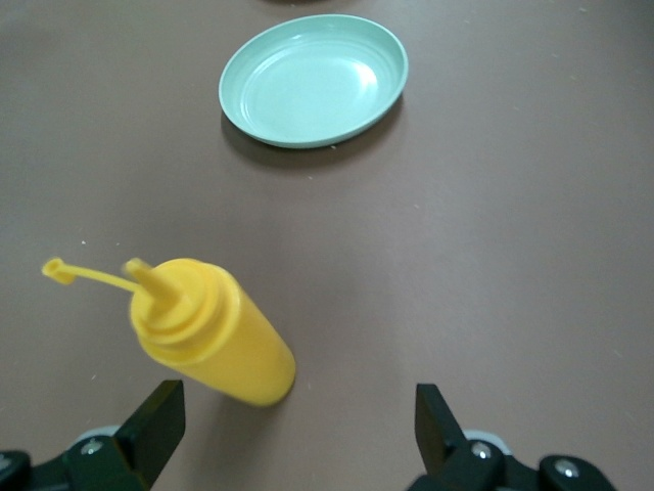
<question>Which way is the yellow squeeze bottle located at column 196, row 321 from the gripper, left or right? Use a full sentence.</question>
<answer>To grasp the yellow squeeze bottle located at column 196, row 321, the jaws have to slide left.</answer>
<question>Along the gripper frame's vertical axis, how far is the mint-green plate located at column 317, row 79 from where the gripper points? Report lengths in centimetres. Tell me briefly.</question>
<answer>The gripper should go 21.2 cm up.</answer>
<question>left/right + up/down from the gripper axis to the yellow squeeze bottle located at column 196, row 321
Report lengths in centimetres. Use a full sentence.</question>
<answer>The gripper should go 4.5 cm to the left and 2.8 cm up.</answer>
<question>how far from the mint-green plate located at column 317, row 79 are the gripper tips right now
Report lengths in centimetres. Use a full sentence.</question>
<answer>The gap from the gripper tips to the mint-green plate located at column 317, row 79 is around 36.7 cm.</answer>
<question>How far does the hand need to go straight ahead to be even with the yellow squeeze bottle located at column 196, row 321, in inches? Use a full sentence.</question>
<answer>To be level with the yellow squeeze bottle located at column 196, row 321, the gripper must still advance 0.2 in.</answer>
